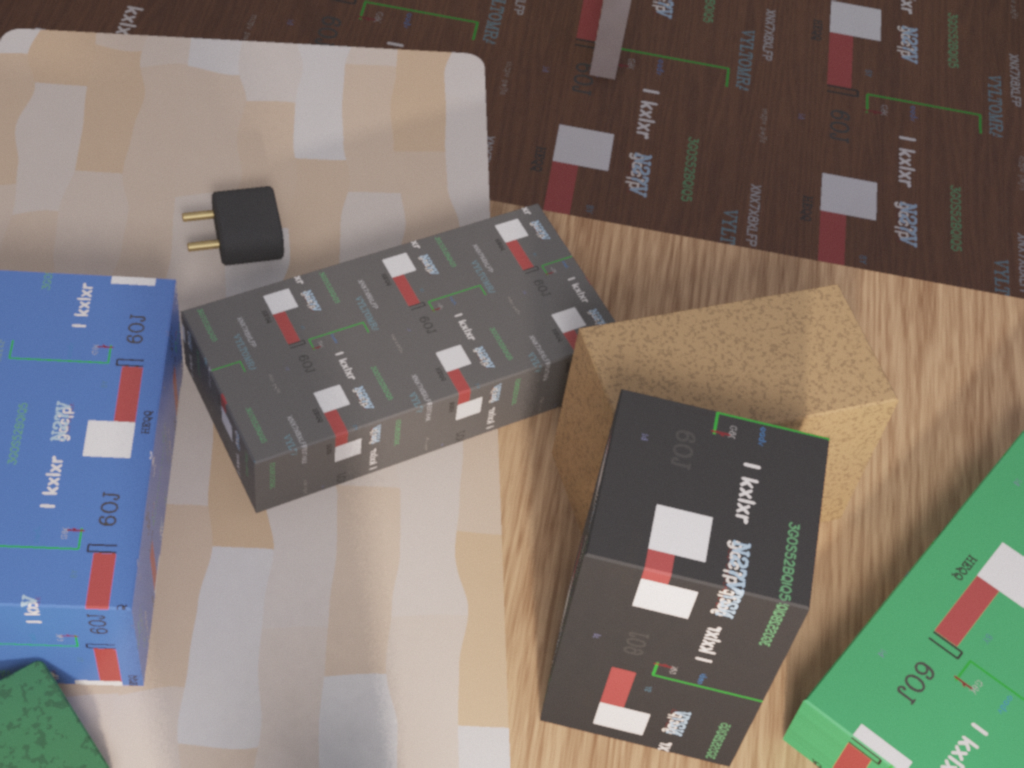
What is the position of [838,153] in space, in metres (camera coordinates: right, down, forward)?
(0.397, -0.281, 2.028)

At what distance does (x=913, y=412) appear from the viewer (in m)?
0.784

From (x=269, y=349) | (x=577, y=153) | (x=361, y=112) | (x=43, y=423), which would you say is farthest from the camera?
(x=577, y=153)

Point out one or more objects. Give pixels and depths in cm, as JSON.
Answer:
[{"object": "plug", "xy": [242, 226], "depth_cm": 78.0}]

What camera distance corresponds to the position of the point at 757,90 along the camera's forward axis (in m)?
2.080

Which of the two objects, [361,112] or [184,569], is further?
[361,112]

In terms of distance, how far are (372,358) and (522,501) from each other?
0.091 metres

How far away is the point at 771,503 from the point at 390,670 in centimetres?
18.2

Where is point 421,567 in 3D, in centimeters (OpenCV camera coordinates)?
(-3.8, 7.8, 70.5)

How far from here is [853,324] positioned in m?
0.692

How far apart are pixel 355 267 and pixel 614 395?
15.5cm

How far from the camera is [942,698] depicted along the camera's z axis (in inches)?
25.71

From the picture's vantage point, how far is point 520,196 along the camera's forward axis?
1.929 m

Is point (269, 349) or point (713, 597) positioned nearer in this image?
point (713, 597)

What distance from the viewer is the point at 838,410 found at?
0.664 m

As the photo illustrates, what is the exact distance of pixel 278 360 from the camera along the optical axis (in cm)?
71.3

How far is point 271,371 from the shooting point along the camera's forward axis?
0.709 meters

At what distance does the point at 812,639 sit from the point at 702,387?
0.126 meters
